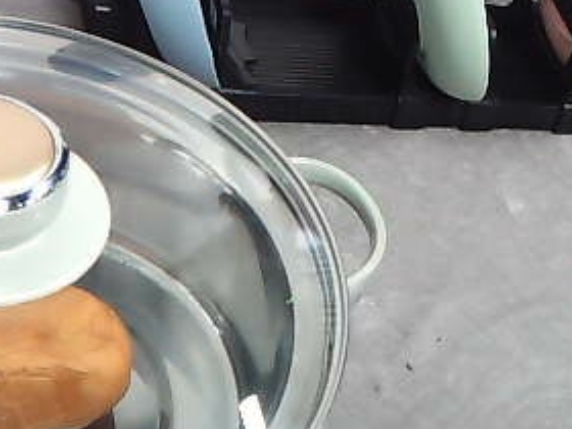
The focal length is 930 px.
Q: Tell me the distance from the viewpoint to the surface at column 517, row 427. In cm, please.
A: 48.4 cm.
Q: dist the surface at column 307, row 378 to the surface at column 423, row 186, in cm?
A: 29.2 cm.
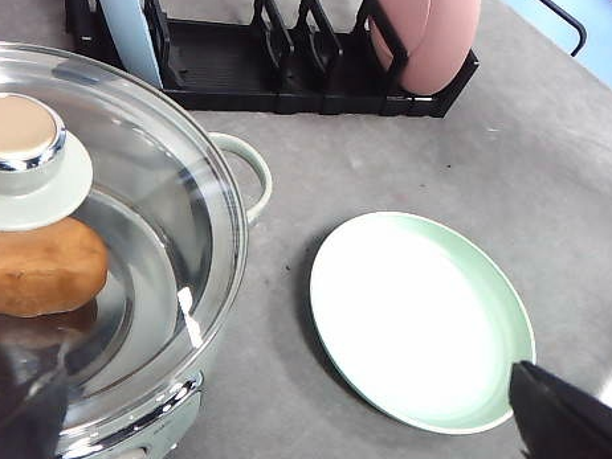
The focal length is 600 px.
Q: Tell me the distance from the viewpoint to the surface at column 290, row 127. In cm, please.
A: 61.6 cm.
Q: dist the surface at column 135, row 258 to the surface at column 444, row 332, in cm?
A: 26.8 cm.
